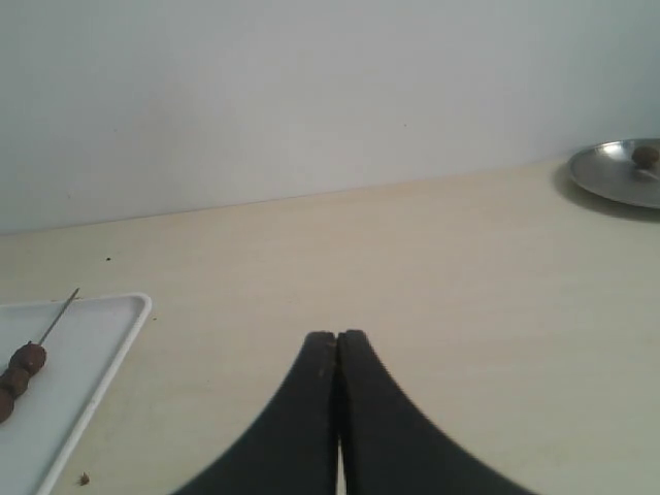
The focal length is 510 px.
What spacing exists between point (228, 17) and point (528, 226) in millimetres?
411

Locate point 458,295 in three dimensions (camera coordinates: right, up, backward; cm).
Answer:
(11.9, -6.2, -46.5)

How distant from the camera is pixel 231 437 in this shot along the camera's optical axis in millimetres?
357

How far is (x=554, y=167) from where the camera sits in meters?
0.68

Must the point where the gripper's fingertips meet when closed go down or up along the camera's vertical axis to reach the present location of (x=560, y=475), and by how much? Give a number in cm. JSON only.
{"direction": "down", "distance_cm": 11.2}

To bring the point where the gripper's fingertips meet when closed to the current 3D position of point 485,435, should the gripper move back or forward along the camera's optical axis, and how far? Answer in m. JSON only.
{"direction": "forward", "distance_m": 0.213}

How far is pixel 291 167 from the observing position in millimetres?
687

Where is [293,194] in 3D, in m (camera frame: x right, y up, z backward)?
(-0.049, 0.046, -0.707)

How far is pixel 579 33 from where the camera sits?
2.001 feet

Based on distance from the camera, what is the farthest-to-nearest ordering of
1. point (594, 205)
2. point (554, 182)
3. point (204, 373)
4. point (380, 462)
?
point (554, 182)
point (594, 205)
point (204, 373)
point (380, 462)

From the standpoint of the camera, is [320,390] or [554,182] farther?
[554,182]

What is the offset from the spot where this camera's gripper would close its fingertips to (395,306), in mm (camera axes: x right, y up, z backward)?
(60, -39, -344)

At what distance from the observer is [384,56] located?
0.61m

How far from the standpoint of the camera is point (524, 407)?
1.143 feet

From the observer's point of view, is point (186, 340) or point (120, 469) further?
point (186, 340)

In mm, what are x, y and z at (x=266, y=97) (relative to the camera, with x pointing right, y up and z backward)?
(-77, 163, -637)

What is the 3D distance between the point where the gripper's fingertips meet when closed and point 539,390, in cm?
29.1

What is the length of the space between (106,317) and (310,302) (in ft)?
0.66

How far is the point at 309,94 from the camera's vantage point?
63.6 centimetres

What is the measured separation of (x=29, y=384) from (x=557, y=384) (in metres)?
0.41

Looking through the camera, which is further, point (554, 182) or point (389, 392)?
point (554, 182)

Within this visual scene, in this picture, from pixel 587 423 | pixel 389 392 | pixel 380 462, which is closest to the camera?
pixel 380 462

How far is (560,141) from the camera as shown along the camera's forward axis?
68.5 centimetres

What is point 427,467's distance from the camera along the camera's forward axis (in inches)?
2.58

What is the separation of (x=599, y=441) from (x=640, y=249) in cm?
24.4

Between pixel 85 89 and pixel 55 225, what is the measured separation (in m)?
0.21

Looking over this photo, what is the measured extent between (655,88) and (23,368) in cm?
76.3
